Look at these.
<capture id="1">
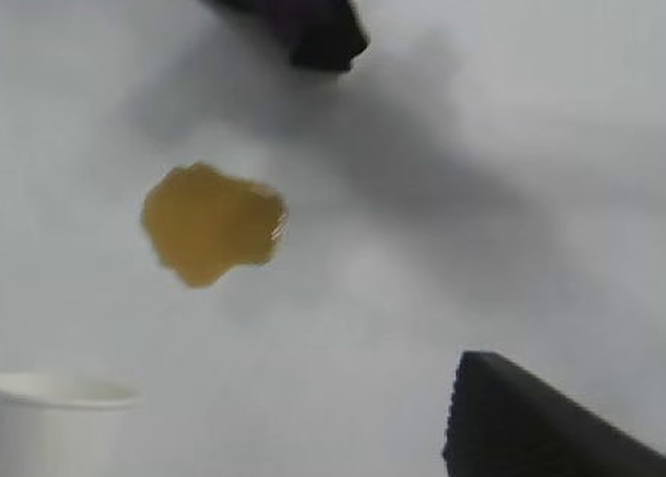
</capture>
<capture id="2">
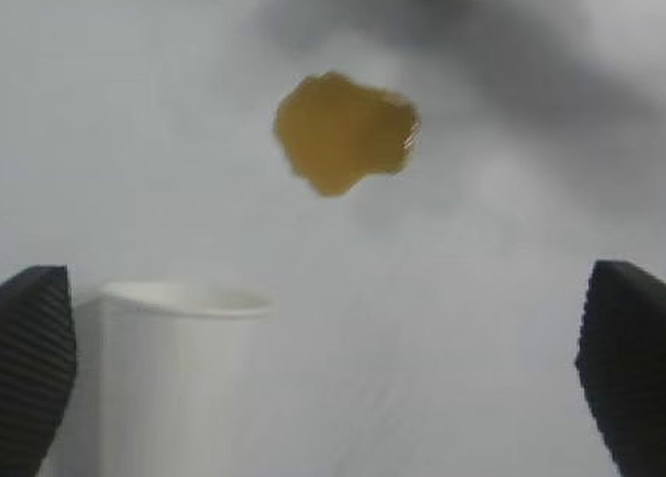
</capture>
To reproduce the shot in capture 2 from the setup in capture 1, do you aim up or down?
down

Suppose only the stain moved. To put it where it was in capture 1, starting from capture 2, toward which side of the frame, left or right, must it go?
left

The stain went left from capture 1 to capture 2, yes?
no

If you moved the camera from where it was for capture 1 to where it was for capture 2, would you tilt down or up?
down

